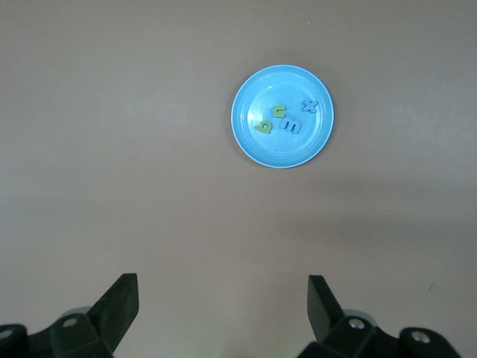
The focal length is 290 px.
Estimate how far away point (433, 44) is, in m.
0.544
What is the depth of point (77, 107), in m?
0.627
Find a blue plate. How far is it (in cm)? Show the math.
Pixel: (282, 108)
Endpoints: (231, 116), (333, 116)
Size in the image = 333 - 231 = 102 px
Physical size: about 20.0 cm
Distance from the camera = focal length * physical size / size in the image = 290 * 20.0 / 102 = 56.9 cm
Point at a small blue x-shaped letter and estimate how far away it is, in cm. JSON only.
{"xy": [310, 104], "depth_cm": 57.3}
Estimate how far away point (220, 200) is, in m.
0.626
